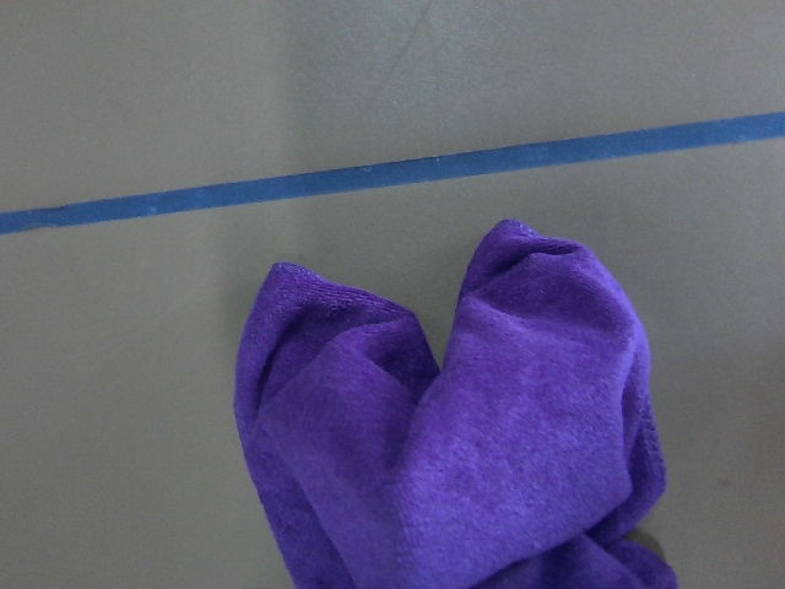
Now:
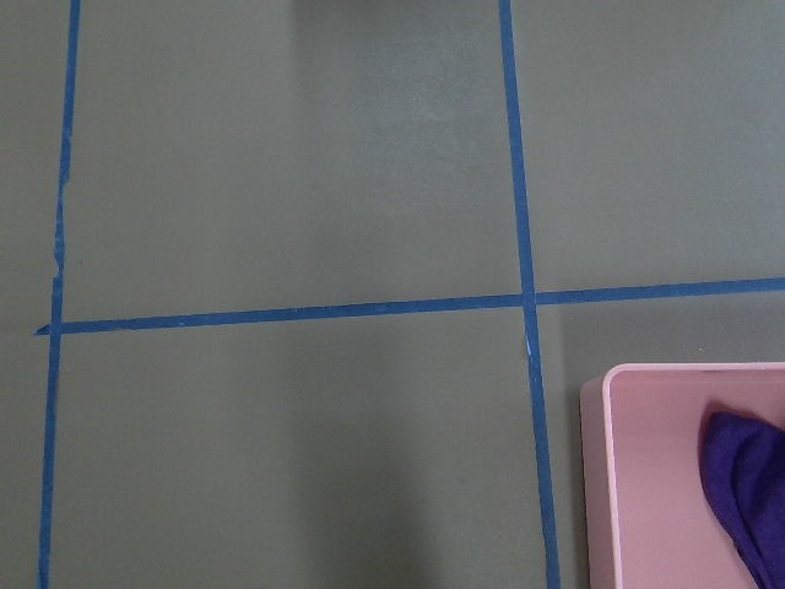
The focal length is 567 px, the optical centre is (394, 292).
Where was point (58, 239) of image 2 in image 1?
out of view
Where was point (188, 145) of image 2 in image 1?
out of view
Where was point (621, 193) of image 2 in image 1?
out of view
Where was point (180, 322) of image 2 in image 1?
[150, 206]
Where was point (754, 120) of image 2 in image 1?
out of view
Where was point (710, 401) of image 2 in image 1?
out of view
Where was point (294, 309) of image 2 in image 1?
[367, 168]
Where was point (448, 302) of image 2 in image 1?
[678, 132]
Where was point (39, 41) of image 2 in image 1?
out of view
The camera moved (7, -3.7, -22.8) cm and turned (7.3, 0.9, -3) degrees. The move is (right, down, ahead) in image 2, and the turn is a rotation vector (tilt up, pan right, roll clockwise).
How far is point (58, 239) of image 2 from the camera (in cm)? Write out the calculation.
Same point in image 1: out of view, so can't triangulate
Depth ≈ 50.5 cm
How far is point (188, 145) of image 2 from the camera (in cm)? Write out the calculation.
Same point in image 1: out of view, so can't triangulate
Depth ≈ 50.8 cm
